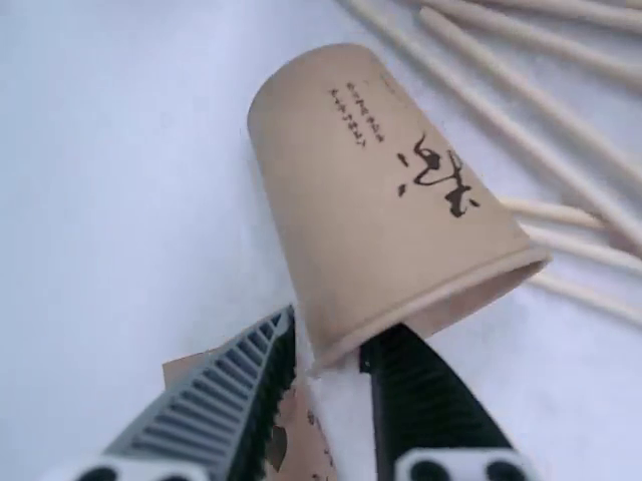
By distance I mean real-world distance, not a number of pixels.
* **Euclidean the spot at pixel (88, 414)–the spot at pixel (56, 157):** 146 millimetres.
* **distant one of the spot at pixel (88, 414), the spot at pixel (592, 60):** The spot at pixel (88, 414).
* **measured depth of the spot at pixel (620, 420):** 154 millimetres.
